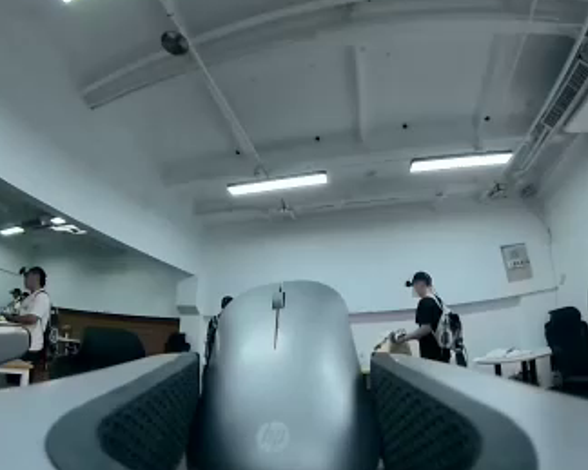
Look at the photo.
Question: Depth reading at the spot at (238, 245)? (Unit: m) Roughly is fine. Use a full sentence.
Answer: In this image, the depth of the spot at (238, 245) is roughly 4.9 meters.

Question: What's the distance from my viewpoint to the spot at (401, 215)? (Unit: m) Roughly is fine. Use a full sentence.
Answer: The camera's distance to the spot at (401, 215) comes out to 4.4 meters.

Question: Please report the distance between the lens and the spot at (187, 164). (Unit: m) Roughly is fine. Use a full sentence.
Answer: Seen from the camera, the spot at (187, 164) lies at a depth of 3.8 meters.

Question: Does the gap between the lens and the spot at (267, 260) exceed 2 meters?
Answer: Yes

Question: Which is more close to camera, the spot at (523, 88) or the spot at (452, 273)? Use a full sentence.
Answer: Between the spot at (523, 88) and the spot at (452, 273), the one closer to the camera is the spot at (523, 88).

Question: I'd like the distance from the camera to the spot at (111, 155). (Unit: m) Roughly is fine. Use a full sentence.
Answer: In this image, the depth of the spot at (111, 155) is roughly 2.9 meters.

